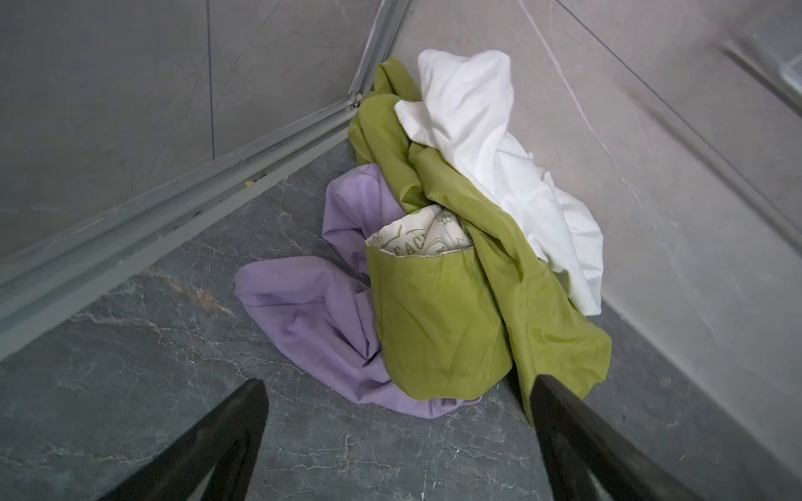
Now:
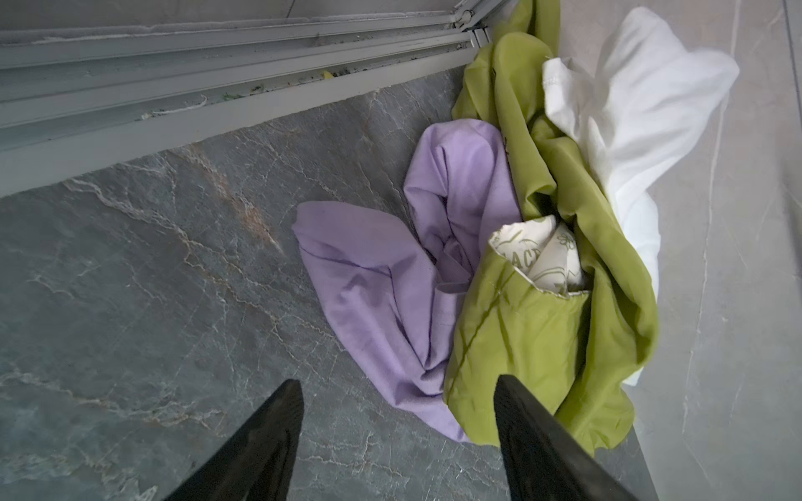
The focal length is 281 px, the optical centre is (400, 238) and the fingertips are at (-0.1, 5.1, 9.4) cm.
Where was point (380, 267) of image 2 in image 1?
[315, 297]
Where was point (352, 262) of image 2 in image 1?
[291, 302]
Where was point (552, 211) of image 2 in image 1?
[433, 201]
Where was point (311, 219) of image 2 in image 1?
[241, 280]
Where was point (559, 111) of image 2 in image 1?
[418, 132]
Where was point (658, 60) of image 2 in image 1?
[447, 75]
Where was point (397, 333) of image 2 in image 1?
[338, 341]
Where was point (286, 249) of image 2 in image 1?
[235, 311]
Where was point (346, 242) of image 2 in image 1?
[272, 287]
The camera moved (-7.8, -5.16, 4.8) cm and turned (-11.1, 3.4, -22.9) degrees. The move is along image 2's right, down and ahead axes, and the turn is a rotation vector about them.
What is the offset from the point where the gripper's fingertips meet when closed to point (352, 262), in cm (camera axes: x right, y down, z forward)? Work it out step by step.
Same point in image 1: (291, 302)
Lens distortion: small
With the camera's turn undone = (291, 302) rotated by (11.1, -3.4, 22.9) degrees = (267, 198)
Parallax in x = 267 − 352 = -85 px
Pixels from centre = 267 − 400 = -133 px
Depth = (focal length × move right − pixels from centre × move ahead) / parallax = (281 × (-7.8) − (-133) × 4.8) / (-85) = (-2191.8 − (-638.4)) / (-85) = -1553.4 / (-85) = 18.3 cm
Right of the camera = (x − centre x) × depth / focal length = (352 − 400) × 18.3 / 281 = -3.1 cm
Down from the camera = (y − centre y) × depth / focal length = (262 − 238) × 18.3 / 281 = 1.6 cm
Offset = (right, down, depth) − fingertips = (-3.1, 1.6, 18.3) − (-0.1, 5.1, 9.4) = (-3.0, -3.5, 8.9) cm
Between the fingers? no
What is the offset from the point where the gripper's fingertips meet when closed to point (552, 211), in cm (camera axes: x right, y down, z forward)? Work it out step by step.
Same point in image 1: (433, 201)
Lens distortion: small
With the camera's turn undone = (433, 201) rotated by (11.1, -3.4, 22.9) degrees = (441, 159)
Parallax in x = 441 − 552 = -111 px
Pixels from centre = 441 − 400 = 41 px
Depth = (focal length × move right − pixels from centre × move ahead) / parallax = (281 × (-7.8) − 41 × 4.8) / (-111) = (-2191.8 − 196.8) / (-111) = -2388.6 / (-111) = 21.5 cm
Right of the camera ≈ 11.6 cm
Down from the camera ≈ -1.9 cm
Offset = (right, down, depth) − fingertips = (11.6, -1.9, 21.5) − (-0.1, 5.1, 9.4) = (11.7, -7.0, 12.1) cm
Between the fingers? no
